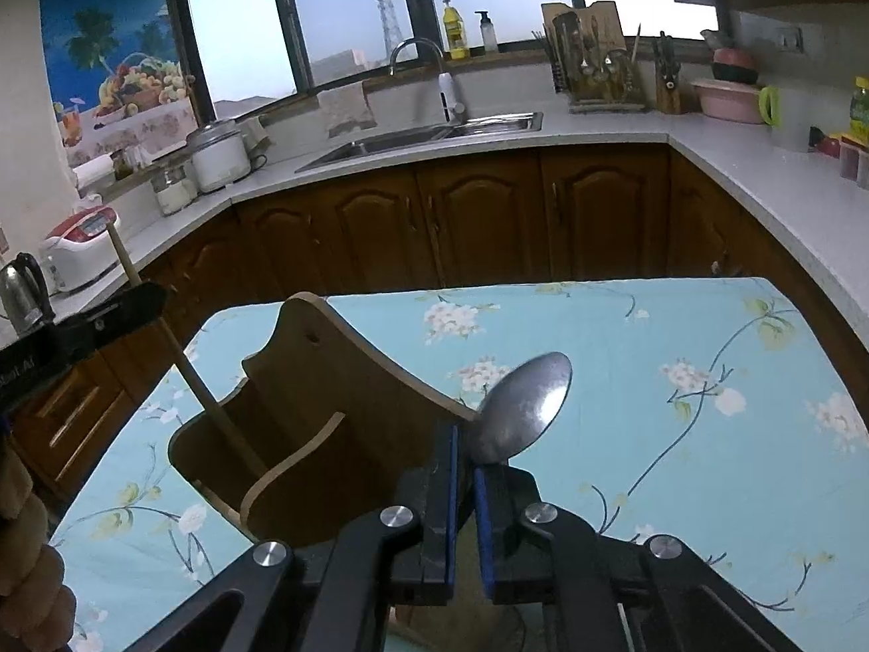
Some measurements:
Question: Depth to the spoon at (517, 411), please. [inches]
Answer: 4.0 inches

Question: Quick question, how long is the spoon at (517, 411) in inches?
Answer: 1.4 inches

